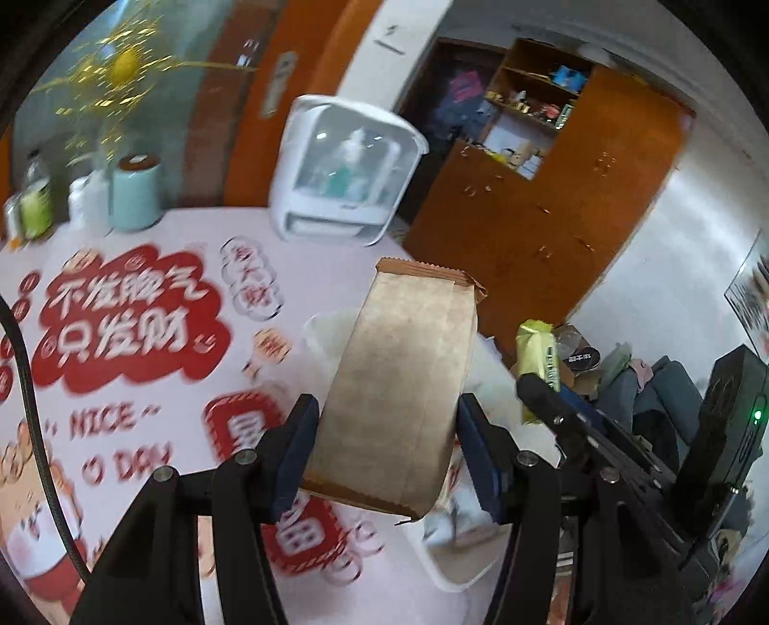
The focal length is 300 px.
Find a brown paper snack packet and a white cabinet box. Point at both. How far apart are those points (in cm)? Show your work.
Brown paper snack packet: pixel (404, 380), depth ≈ 11.1 cm
White cabinet box: pixel (346, 168), depth ≈ 52.7 cm
Offset in the image plane ≈ 34.2 cm
Depth offset = 52.7 - 11.1 = 41.6 cm
Total distance = √(offset in the image plane² + depth offset²) = √(34.2² + 41.6²) = 53.9 cm
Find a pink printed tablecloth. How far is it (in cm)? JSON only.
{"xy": [192, 231], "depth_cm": 47.1}
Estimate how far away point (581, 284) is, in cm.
141.6
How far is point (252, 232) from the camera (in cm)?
54.2
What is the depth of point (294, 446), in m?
0.083
